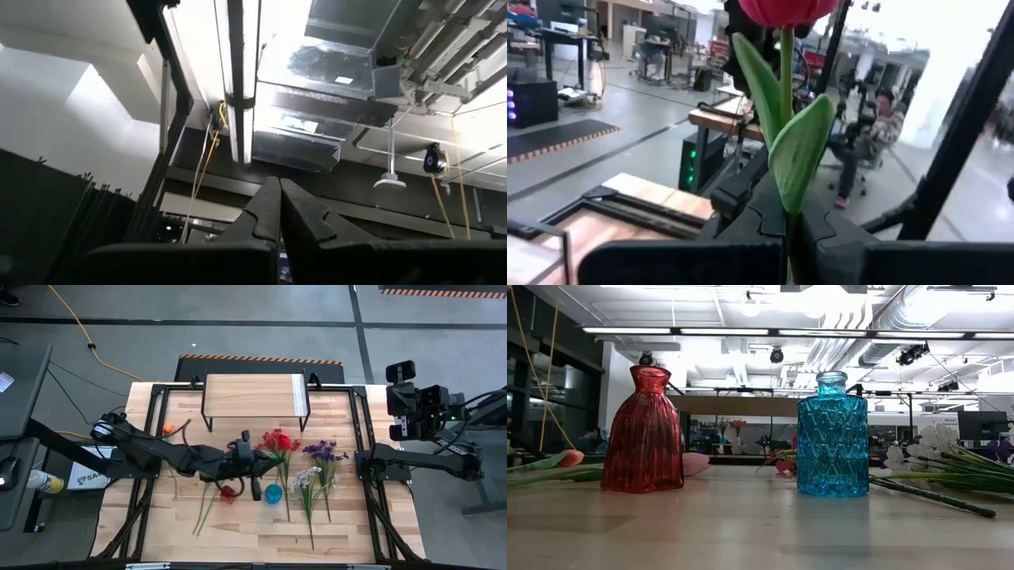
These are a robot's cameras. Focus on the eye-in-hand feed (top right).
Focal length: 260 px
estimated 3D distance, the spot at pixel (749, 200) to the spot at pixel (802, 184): 1.6 feet
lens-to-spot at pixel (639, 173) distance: 8.3 feet
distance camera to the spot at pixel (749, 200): 1.8 feet
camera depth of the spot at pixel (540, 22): 10.7 feet
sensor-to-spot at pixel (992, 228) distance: 8.9 feet
